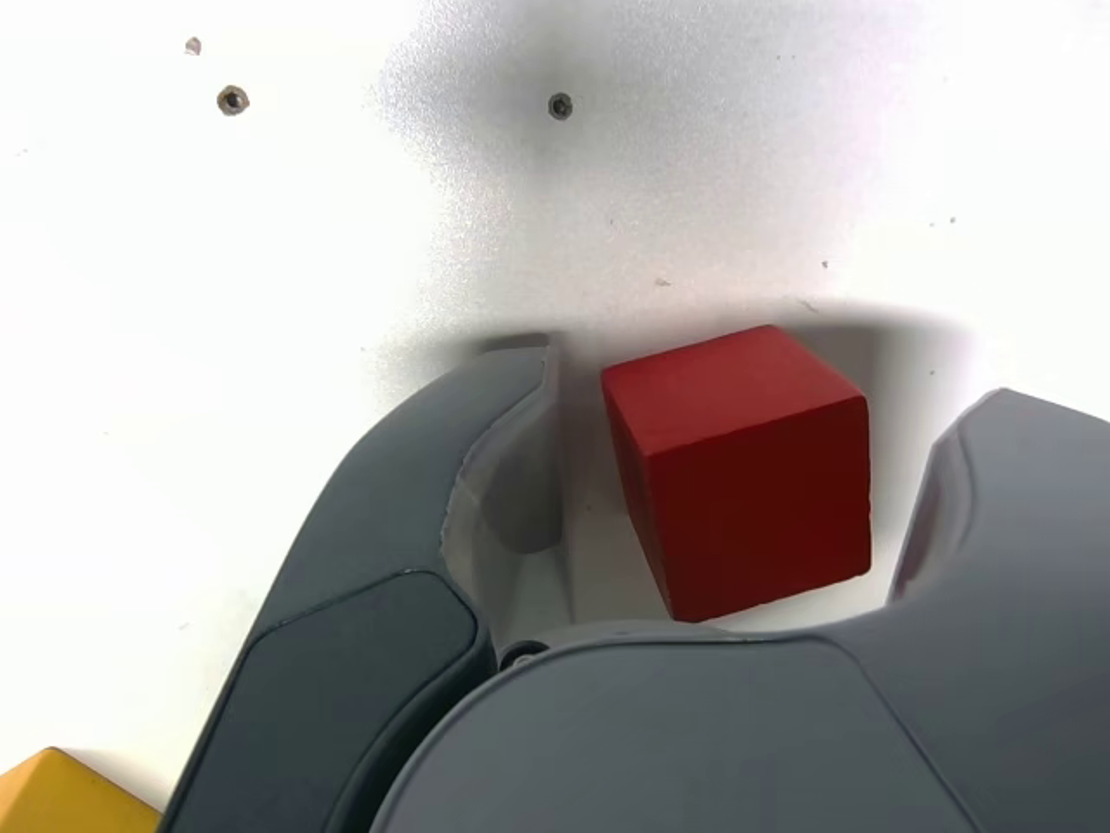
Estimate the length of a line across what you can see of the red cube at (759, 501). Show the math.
Physical span ≈ 5.4 cm
Opposite edges: (716, 339), (785, 596)
Span in pixels = sqrt((785 - 716)^2 + (596 - 339)^2) = 266 px
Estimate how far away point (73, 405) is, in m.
0.137
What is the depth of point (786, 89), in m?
0.130
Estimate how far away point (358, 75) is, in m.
0.120
